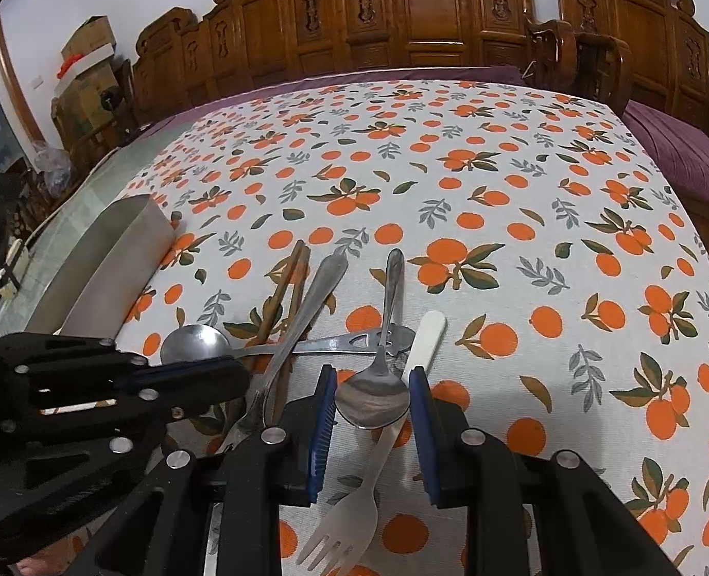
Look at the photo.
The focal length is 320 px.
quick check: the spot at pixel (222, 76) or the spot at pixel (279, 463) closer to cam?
Going with the spot at pixel (279, 463).
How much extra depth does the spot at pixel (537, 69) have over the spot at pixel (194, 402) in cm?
My estimate is 48.8 cm.
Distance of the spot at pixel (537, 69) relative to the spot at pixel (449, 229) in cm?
Close to 79.0 cm.
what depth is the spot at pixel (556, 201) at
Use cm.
The camera is 21.9 cm from the spot at pixel (556, 201).
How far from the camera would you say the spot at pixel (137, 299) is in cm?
It's roughly 25.0 cm from the lens.
